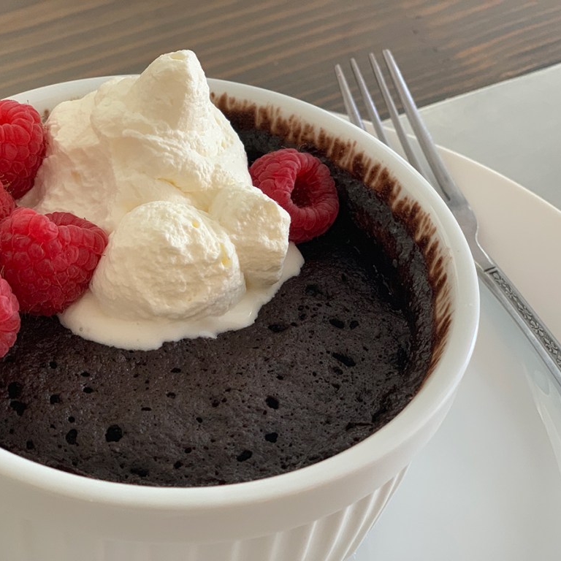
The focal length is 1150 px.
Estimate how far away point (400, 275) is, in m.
0.21
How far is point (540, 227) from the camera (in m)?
0.24
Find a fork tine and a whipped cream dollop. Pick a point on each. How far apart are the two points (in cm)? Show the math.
Fork tine: pixel (422, 131), depth ≈ 25.6 cm
Whipped cream dollop: pixel (163, 210), depth ≈ 18.3 cm
Gap across the image ≈ 5.9 cm
Depth gap = 25.6 − 18.3 = 7.3 cm
Distance = √(gap across the image² + depth gap²) = √(5.9² + 7.3²) = 9.4 cm
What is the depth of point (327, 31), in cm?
33.1
